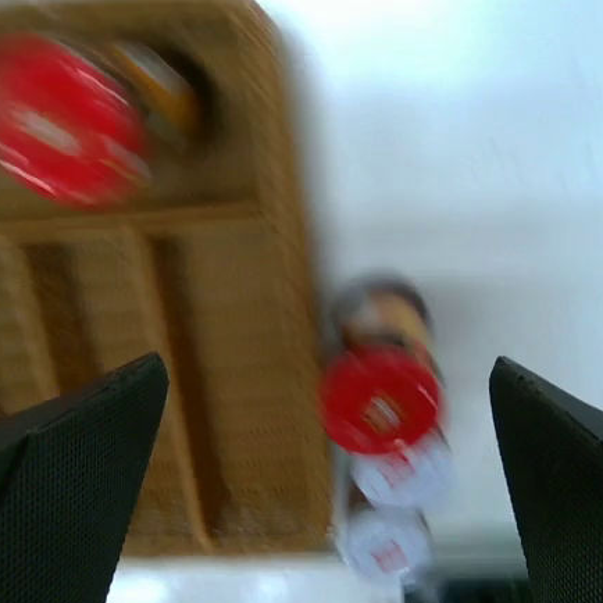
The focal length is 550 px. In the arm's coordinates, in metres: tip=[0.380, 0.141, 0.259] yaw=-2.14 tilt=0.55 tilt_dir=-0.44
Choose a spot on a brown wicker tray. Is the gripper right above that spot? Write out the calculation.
Brown wicker tray: pixel (32, 296)
Where the gripper would land: (368, 215)
Error right in the picture ≈ -0.226 m
Error up in the picture ≈ -0.052 m
Picture right, in the arm's axes = (cos(yaw), sin(yaw)) = (cos(-2.14), sin(-2.14)) = (-0.539, -0.842)
Picture up, in the arm's axes = (-sin(yaw), cos(yaw)) = (0.842, -0.539)
Move = error right × picture right + error up × picture up = -0.226 × (-0.539, -0.842) + (-0.052) × (0.842, -0.539) = (0.078, 0.218) m
Goal = tip + move = (0.380, 0.141) + (0.078, 0.218) = (0.458, 0.359) m
Distance to move = √(0.078² + 0.218²) = 0.232 m
Lined up (within 0.02 m)? 0.232 ≥ 0.02, so no
